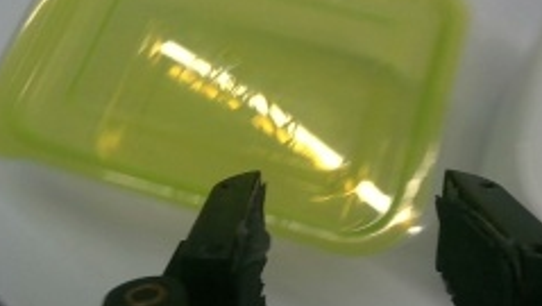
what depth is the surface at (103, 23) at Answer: About 244 millimeters
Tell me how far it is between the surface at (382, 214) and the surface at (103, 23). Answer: About 158 millimeters
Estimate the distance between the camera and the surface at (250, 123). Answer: About 220 millimeters
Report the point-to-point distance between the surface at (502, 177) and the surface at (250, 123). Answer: About 109 millimeters
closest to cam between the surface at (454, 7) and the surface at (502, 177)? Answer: The surface at (502, 177)
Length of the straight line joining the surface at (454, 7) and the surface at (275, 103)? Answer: About 96 millimeters
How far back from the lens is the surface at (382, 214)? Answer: About 197 millimeters
